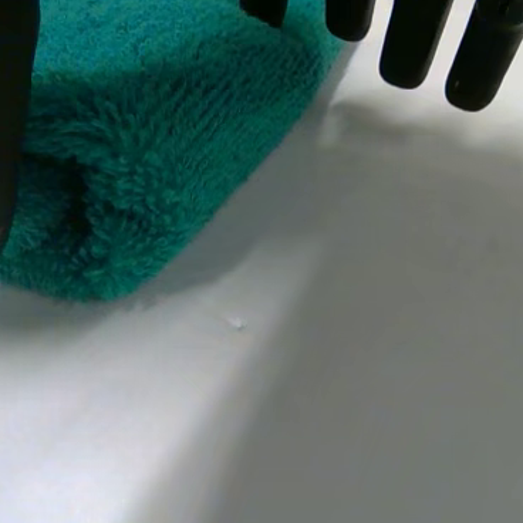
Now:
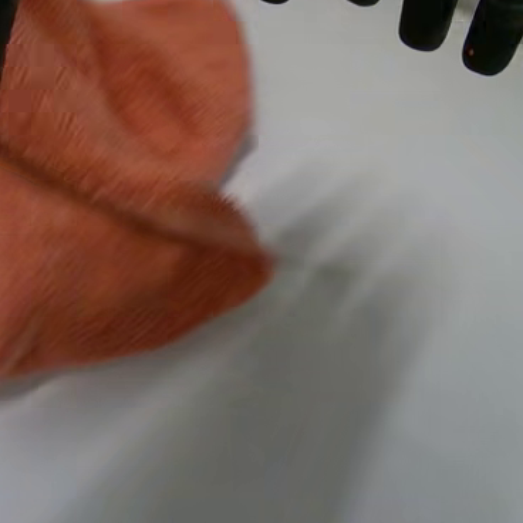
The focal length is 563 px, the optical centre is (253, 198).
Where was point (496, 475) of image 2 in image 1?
out of view
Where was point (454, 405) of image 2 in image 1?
out of view
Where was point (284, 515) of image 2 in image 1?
out of view
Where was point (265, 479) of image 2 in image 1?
out of view
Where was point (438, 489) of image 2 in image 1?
out of view
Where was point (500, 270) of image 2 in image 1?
out of view
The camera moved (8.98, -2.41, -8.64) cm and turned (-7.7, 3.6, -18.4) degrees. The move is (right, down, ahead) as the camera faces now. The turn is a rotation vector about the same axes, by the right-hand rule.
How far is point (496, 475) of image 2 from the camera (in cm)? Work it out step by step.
Same point in image 1: out of view, so can't triangulate
Estimated depth ≈ 19.7 cm
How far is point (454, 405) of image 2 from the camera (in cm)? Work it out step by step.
Same point in image 1: out of view, so can't triangulate
Estimated depth ≈ 21.5 cm
